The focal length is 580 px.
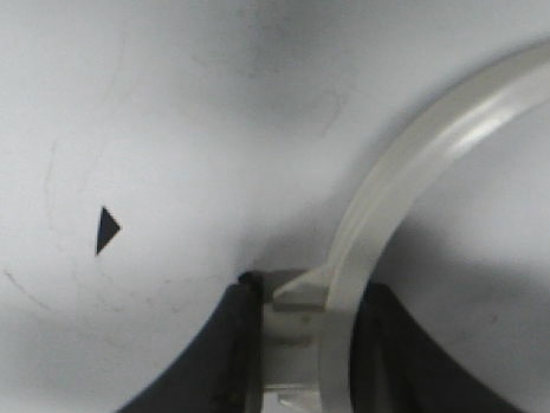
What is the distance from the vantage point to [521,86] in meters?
0.101

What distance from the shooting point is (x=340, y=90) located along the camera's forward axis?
114 millimetres

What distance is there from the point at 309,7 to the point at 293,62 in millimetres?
11

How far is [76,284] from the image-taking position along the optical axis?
127mm

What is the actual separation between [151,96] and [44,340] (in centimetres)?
5.9

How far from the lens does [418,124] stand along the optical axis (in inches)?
4.40

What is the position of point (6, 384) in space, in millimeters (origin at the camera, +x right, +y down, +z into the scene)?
(-60, 39, 134)

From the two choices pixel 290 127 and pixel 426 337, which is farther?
pixel 290 127

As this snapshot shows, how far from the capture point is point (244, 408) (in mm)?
90

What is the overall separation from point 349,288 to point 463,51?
5.1 centimetres

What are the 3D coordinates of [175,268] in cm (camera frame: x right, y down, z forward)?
(-2.1, 1.3, 12.6)

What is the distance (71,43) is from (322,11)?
0.049 metres

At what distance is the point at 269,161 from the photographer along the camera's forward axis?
11.9 cm

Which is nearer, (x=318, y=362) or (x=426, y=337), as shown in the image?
(x=426, y=337)

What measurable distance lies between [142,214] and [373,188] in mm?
48

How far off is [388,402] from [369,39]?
0.067 meters

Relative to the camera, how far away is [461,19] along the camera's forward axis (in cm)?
11.0

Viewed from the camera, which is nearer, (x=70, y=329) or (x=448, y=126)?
(x=448, y=126)

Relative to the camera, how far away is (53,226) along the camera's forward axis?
0.124 metres

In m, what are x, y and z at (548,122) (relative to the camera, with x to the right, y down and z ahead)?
(0.055, -0.017, 0.114)

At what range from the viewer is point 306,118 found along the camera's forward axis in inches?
4.57
